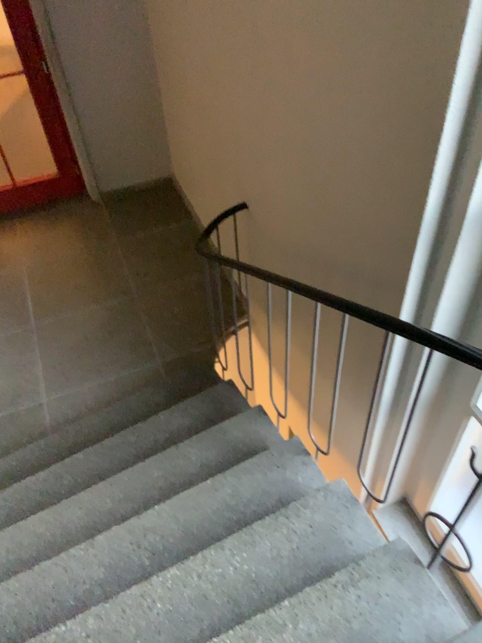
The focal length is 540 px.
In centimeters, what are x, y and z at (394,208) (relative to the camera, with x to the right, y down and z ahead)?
(46, -32, 161)

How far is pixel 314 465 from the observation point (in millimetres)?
2188

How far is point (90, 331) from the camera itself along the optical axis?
12.0ft

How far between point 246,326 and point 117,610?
1250 mm

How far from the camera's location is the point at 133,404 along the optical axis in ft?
10.2

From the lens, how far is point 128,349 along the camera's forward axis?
3.53 m

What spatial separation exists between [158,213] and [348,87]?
10.2 ft

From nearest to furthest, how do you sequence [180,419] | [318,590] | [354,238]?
[318,590]
[354,238]
[180,419]

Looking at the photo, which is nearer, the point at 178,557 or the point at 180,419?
the point at 178,557

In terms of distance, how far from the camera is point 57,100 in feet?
13.8

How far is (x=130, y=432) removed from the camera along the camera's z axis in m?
2.80

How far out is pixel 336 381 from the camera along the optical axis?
95.8 inches

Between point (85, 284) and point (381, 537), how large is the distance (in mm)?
2874

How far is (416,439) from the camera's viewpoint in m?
2.26

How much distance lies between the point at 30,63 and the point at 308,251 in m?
2.95

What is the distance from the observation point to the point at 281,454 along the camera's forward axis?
2.34 metres

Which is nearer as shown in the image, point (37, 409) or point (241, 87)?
point (241, 87)

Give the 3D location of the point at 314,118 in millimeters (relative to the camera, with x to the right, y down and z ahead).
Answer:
(263, -699, 1912)

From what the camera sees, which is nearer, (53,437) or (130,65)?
(53,437)

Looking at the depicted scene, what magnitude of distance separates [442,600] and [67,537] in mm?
1441

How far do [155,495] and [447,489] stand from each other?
1.37m

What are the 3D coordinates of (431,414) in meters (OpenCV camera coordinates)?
(0.77, 0.40, 2.14)

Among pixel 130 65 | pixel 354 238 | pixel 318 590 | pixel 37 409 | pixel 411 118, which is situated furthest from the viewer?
pixel 130 65
